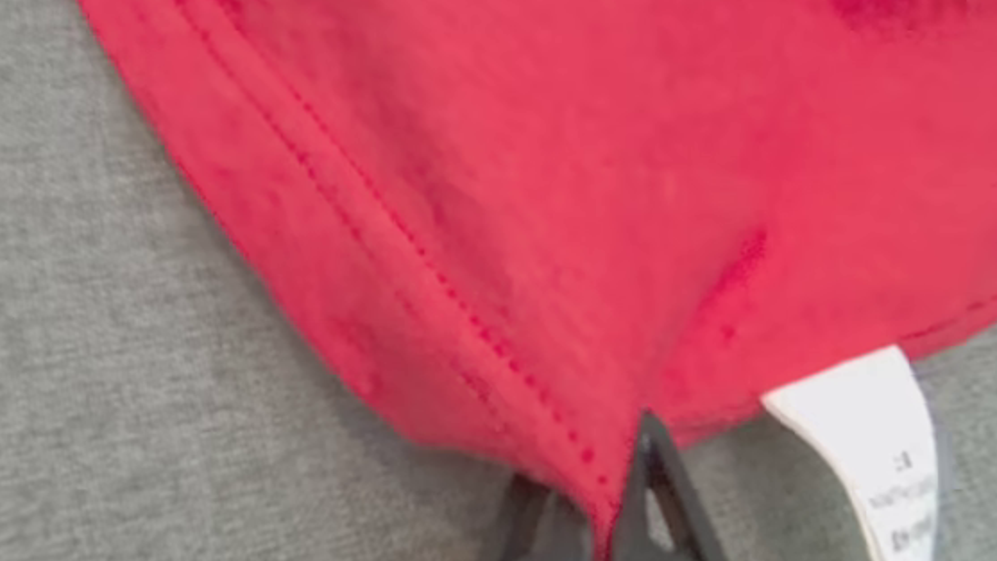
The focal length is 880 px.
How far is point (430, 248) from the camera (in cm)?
11.1
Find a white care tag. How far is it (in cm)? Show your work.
Location: (874, 475)
Opposite edges: (827, 372), (935, 537)
Span in the image = √((935 - 827)² + (537 - 372)²) = 197 px
Real span ≈ 2.7 cm
Distance from the camera = focal length · real span / span in the image = 880 · 2.7 / 197 = 12.1 cm
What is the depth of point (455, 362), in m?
0.102
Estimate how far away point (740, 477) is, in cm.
13.2
